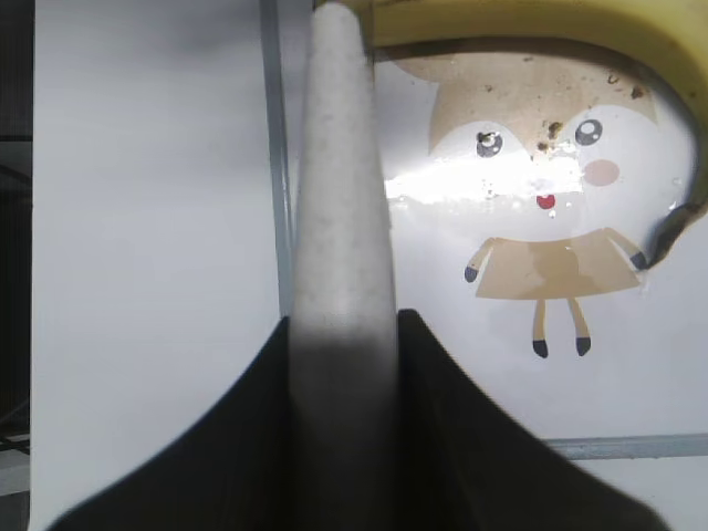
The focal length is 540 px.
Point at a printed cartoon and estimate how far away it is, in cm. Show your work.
Location: (539, 133)
Endpoints: (518, 49), (585, 354)
Size in pixels = sqrt((585 - 518)^2 + (354 - 49)^2) = 312 px
Real size ≈ 12.5 cm
Depth = focal length * real size / size in pixels = 540 * 12.5 / 312 = 21.6 cm
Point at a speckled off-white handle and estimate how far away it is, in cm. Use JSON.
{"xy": [343, 323], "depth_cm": 9.0}
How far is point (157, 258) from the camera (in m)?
0.254
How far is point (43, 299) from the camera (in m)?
0.265
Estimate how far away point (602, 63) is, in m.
0.217
